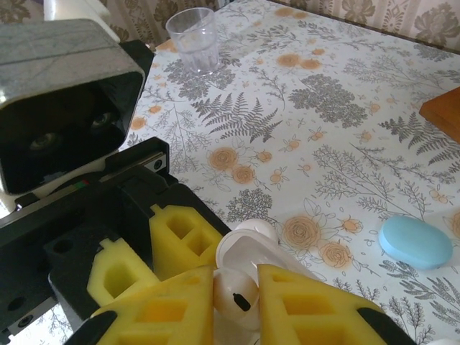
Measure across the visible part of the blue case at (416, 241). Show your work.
Real size: about 4.3 cm
Endpoints: (406, 263), (425, 222)
Apparent size = sqrt((425 - 406)^2 + (263 - 222)^2) = 45 px
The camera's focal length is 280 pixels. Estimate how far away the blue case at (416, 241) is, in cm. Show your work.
Depth = focal length * real size / apparent size = 280 * 4.3 / 45 = 26.8 cm
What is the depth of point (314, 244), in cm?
30.0
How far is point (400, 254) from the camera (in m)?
0.259
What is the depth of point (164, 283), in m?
0.077
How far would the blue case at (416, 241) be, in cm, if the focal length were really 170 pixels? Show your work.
Depth = focal length * real size / apparent size = 170 * 4.3 / 45 = 16.2 cm
